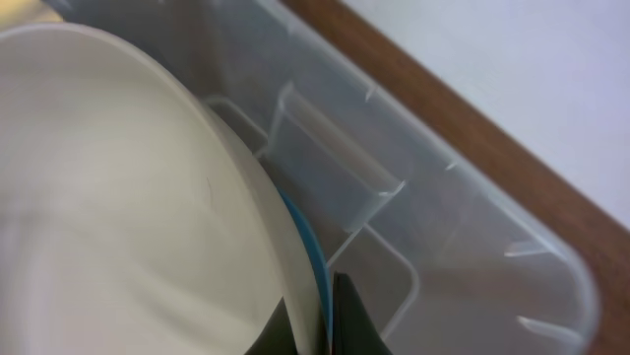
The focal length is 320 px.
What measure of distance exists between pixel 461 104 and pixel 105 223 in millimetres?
322

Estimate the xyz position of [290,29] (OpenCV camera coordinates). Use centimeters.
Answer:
(-1.1, -7.3, 15.8)

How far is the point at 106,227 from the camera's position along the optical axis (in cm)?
15.3

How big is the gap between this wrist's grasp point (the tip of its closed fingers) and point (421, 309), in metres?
0.193

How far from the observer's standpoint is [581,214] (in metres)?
0.309

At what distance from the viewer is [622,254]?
0.303 m

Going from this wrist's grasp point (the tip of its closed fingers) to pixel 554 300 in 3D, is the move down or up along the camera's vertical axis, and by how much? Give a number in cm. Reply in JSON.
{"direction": "down", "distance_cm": 2.2}

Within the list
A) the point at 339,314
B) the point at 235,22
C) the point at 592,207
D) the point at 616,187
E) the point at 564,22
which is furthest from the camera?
the point at 592,207

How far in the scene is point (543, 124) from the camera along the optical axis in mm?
288

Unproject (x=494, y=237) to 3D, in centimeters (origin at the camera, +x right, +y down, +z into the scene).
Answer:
(9.6, 3.2, 16.6)

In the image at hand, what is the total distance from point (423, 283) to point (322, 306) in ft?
0.691

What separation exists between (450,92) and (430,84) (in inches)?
0.86

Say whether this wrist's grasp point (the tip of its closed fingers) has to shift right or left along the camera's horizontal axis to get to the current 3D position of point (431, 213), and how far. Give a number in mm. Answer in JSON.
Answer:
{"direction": "right", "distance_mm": 72}

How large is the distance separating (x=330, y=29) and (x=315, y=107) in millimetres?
181

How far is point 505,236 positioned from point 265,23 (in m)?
0.163

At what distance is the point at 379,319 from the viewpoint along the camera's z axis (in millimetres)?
253

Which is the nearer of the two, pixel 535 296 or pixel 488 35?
pixel 535 296

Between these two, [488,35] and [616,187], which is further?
[616,187]

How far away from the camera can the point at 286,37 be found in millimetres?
162

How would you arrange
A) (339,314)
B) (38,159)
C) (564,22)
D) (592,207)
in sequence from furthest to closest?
(592,207), (564,22), (38,159), (339,314)

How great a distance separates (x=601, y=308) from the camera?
28.4 cm

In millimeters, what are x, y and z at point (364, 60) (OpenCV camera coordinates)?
(54, -118, 327)

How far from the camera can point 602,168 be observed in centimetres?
28.0

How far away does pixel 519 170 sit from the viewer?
314mm

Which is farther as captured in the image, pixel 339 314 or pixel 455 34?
pixel 455 34

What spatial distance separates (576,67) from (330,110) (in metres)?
0.200

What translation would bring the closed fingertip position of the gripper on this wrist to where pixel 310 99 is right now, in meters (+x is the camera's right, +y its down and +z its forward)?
(-0.001, -0.080, 0.094)
